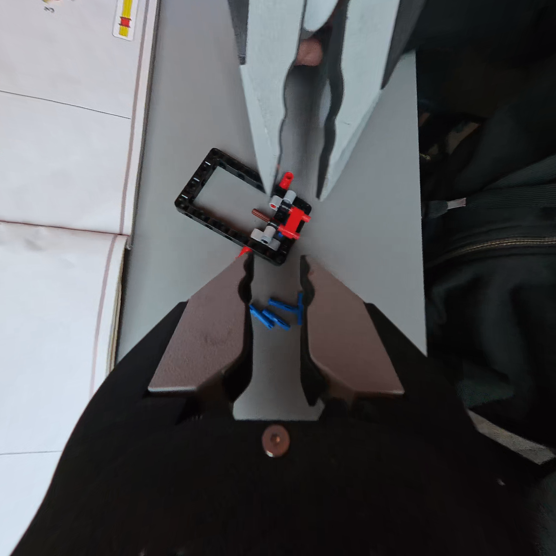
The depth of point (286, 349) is 0.175 m.
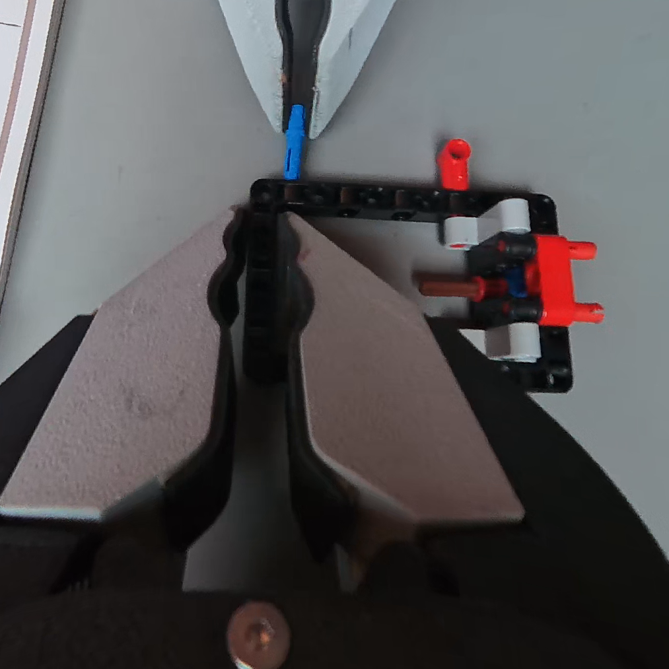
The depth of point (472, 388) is 0.087 m.
